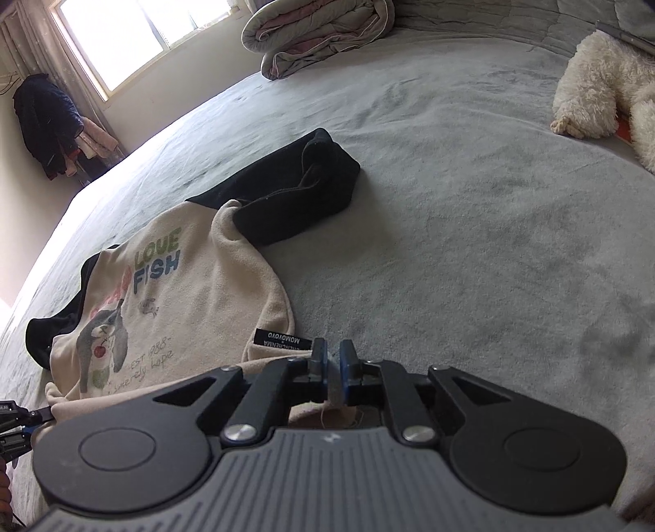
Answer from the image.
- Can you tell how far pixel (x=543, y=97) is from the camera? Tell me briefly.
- 26.0 cm.
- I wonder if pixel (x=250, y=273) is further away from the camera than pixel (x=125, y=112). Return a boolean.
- False
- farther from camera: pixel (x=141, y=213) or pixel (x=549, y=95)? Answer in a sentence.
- I think pixel (x=141, y=213).
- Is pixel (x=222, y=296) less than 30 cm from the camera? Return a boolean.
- True
